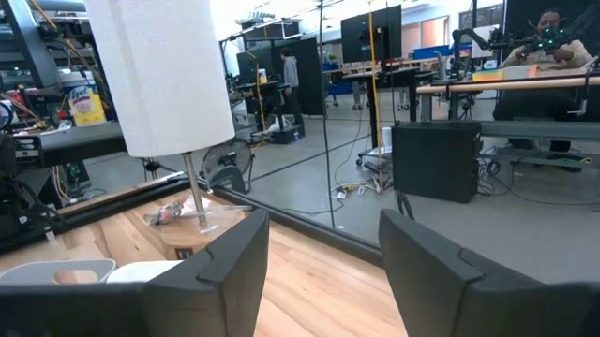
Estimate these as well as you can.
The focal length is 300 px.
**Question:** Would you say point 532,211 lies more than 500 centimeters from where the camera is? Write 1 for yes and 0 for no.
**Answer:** 0

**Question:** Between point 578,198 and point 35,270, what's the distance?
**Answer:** About 286.6 centimeters apart.

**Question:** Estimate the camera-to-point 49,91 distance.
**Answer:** Looks like 100.5 centimeters.

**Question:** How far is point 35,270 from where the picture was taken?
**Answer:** That's 34.9 centimeters.

